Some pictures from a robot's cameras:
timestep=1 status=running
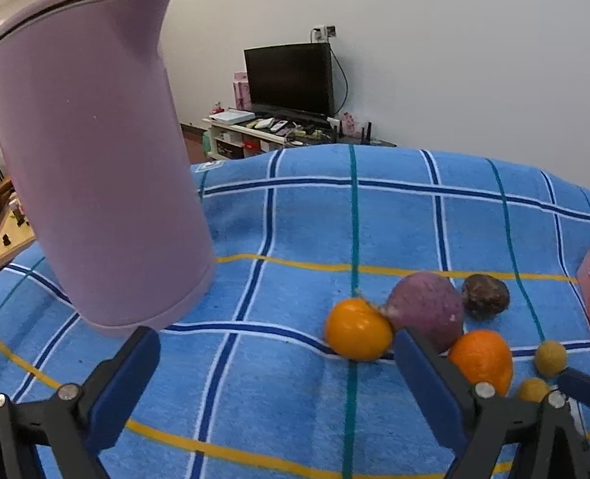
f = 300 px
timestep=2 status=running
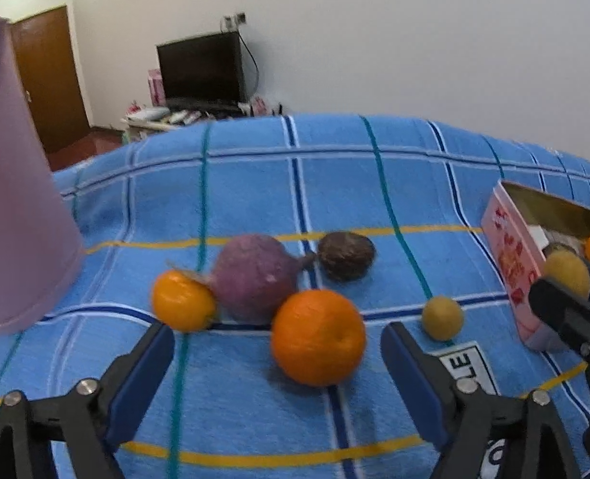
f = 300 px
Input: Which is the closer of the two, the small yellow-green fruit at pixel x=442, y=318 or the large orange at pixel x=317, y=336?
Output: The large orange.
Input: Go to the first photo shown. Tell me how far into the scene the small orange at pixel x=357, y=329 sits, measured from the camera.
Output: 153 mm.
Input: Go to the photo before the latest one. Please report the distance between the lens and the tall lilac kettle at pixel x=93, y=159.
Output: 124 mm.
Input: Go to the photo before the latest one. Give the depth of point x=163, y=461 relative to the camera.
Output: 106 mm.
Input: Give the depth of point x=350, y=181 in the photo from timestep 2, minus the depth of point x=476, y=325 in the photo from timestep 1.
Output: 72 mm.
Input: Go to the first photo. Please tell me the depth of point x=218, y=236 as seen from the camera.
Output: 274 mm.
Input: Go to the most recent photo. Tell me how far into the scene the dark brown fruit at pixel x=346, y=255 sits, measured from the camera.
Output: 183 mm.
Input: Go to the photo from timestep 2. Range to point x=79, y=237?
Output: 213 mm.
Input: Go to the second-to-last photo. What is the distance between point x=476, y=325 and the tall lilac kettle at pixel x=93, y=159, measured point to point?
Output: 266 mm.
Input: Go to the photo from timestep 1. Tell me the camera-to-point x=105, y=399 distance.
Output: 60 mm.
